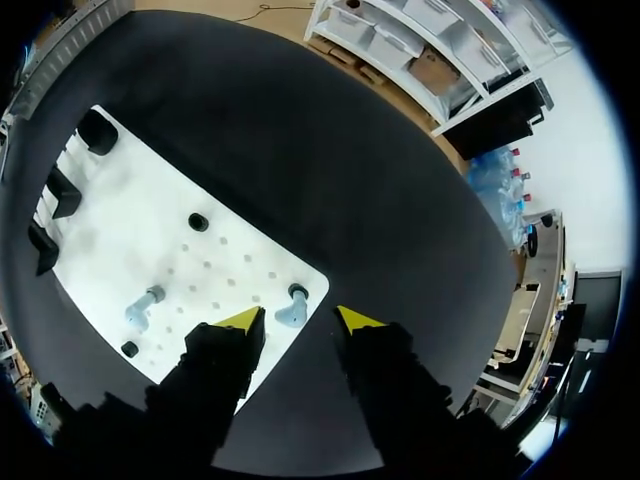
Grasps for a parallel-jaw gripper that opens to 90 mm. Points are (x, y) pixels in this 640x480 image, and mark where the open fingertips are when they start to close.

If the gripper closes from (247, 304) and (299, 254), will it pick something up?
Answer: No

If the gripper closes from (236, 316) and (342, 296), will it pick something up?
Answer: Yes

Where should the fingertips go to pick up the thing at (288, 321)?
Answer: [[274, 280], [308, 322]]

